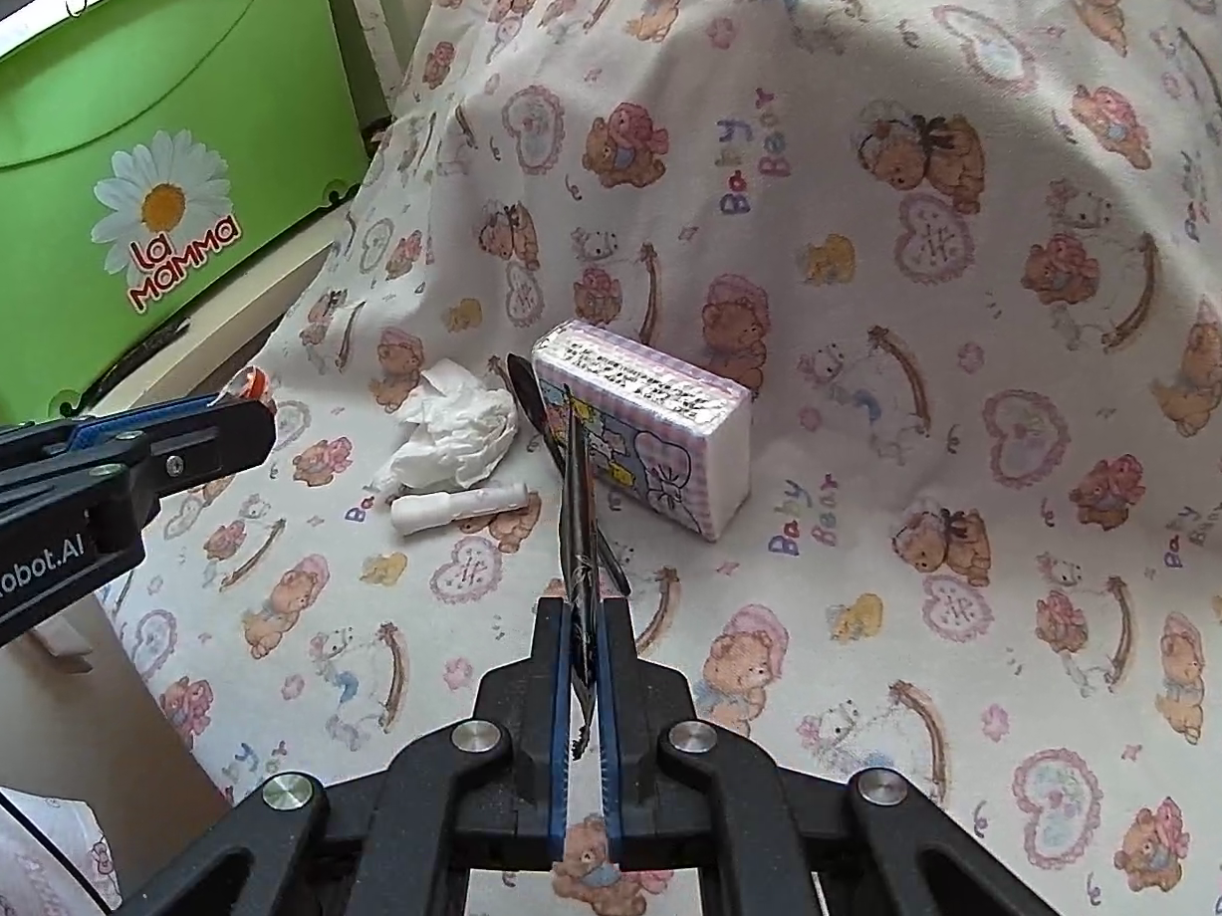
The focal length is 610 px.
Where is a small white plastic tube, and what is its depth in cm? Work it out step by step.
Pixel: (457, 505)
Endpoints: (390, 518), (531, 494)
Size in pixels = sqrt((531 - 390)^2 + (518 - 494)^2) = 143 px
Physical size ≈ 5.5 cm
Distance from the camera = focal length * physical size / size in pixels = 610 * 5.5 / 143 = 23.5 cm
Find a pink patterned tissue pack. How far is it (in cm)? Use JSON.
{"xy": [645, 424], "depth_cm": 17.7}
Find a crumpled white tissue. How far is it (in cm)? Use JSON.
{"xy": [457, 435], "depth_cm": 23.3}
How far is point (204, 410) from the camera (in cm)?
13.4
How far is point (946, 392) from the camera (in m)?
0.173
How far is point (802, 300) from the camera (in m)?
0.181
